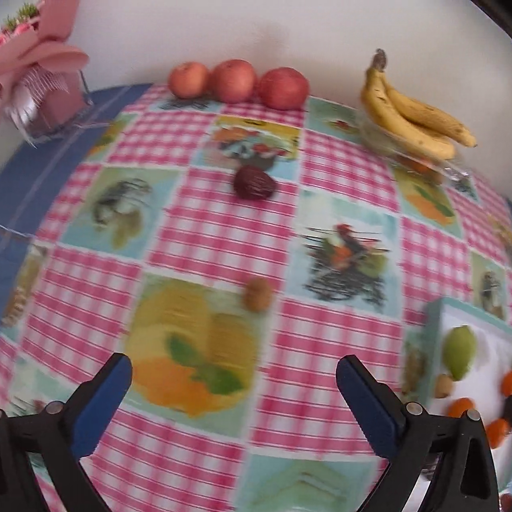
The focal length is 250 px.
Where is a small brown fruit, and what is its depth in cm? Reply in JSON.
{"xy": [258, 296], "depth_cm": 18.1}
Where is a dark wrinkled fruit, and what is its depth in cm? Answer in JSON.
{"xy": [251, 184], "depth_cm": 21.4}
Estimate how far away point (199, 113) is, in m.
0.296
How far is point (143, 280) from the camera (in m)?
0.209
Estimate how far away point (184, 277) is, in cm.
20.9
